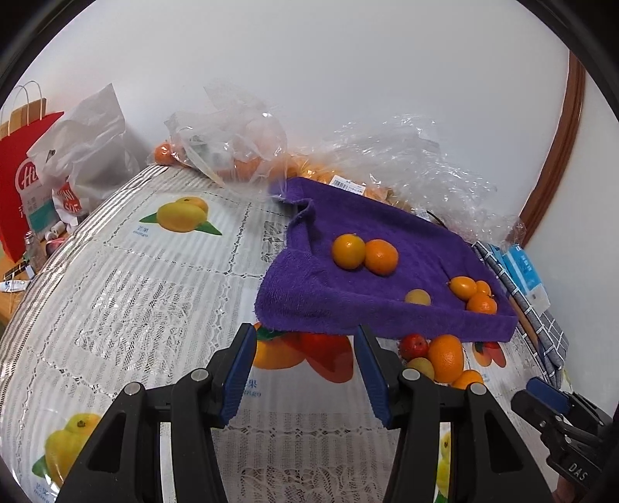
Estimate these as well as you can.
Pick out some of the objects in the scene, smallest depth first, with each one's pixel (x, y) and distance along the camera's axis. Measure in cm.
- orange fruit: [468, 377], 15.0 cm
- purple towel: [303, 289], 15.1 cm
- brown round fruit: [423, 365], 15.4 cm
- orange fruit: [445, 353], 15.6 cm
- red fruit: [330, 356], 16.2 cm
- red fruit: [412, 346], 17.2 cm
- brown round fruit: [420, 296], 21.0 cm
- orange fruit: [348, 250], 22.3 cm
- orange fruit: [481, 303], 23.3 cm
- orange fruit: [382, 258], 23.7 cm
- orange fruit: [464, 288], 26.1 cm
- orange fruit: [483, 287], 27.6 cm
- orange fruit: [163, 155], 28.5 cm
- clear plastic bag: [397, 163], 41.7 cm

